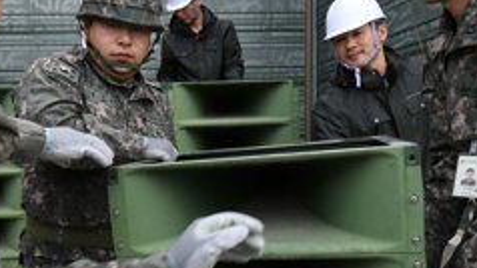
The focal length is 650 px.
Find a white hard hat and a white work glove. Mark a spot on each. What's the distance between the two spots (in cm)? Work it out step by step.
White hard hat: at (351, 13), depth ≈ 225.5 cm
White work glove: at (215, 247), depth ≈ 106.3 cm
Offset in the image plane ≈ 86.3 cm
Depth offset = 225.5 - 106.3 = 119.2 cm
Straight-line distance = √(offset in the image plane² + depth offset²) = √(86.3² + 119.2²) = 147.2 cm
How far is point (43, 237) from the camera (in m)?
1.834
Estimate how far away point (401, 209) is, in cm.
117.0
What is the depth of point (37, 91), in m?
1.763
